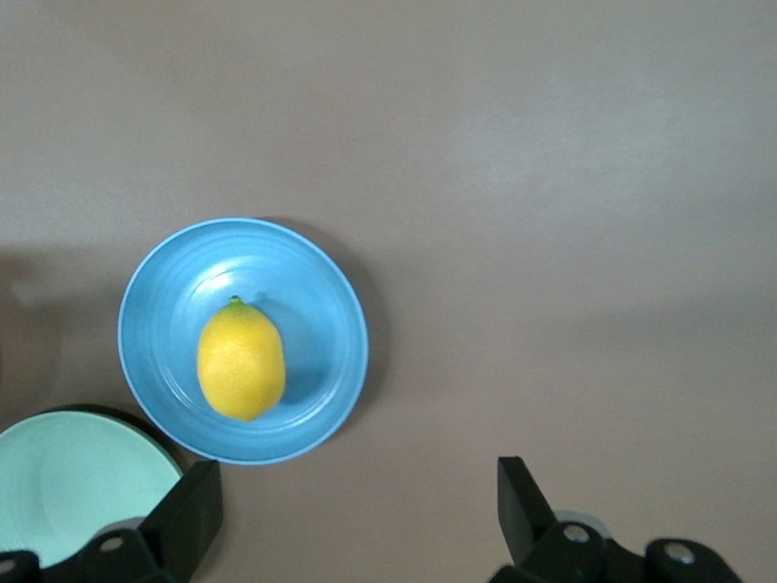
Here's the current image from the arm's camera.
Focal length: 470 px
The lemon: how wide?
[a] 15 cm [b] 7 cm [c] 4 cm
[b]

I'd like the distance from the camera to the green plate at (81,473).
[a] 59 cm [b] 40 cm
[b]

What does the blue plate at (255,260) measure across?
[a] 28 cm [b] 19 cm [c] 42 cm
[b]

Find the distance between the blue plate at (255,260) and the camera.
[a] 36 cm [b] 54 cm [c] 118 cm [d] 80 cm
[a]

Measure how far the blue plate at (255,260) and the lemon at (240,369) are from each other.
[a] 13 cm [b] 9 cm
[b]

